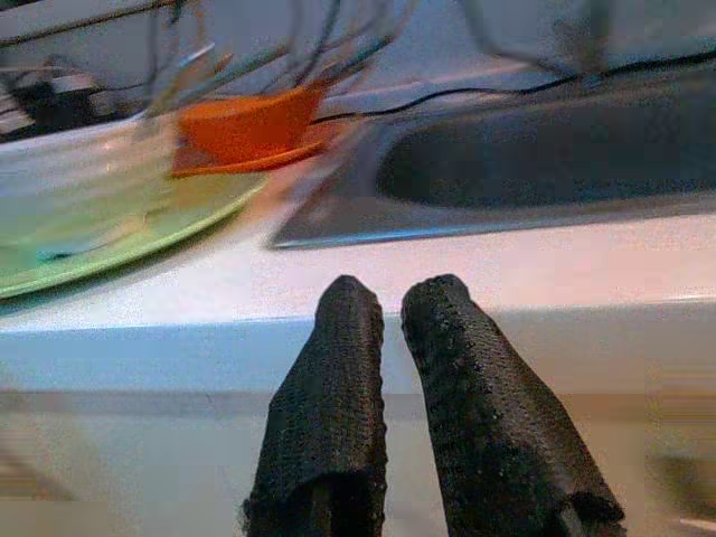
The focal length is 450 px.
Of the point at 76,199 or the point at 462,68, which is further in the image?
the point at 462,68

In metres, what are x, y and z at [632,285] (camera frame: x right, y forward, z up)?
(0.079, 0.128, -0.006)

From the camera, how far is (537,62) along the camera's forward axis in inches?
20.69

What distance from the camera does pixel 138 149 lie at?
9.65 inches

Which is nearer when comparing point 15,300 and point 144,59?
point 15,300

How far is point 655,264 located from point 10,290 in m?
0.257

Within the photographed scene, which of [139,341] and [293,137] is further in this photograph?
[293,137]

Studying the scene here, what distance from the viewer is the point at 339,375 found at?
0.067 m

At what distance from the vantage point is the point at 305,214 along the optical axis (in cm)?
25.5

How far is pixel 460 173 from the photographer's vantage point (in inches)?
19.09

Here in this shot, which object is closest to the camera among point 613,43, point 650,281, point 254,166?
point 650,281

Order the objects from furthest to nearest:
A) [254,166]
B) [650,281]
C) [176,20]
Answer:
[176,20] → [254,166] → [650,281]

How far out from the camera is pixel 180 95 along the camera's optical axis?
260 millimetres

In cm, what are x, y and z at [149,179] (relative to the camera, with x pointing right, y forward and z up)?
(-12.3, 26.2, 5.0)

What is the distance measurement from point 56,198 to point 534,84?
50.6cm

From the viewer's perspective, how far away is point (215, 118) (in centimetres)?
37.6

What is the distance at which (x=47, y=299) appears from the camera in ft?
0.686

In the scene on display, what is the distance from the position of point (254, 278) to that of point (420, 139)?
328 millimetres

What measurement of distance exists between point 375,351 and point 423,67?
56.3cm

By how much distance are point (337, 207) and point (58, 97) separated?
54.1 cm

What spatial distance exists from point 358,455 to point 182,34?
693 mm

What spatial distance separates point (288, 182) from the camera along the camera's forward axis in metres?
0.341

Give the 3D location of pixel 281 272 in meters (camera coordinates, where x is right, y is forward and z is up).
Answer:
(-0.033, 0.193, -0.004)
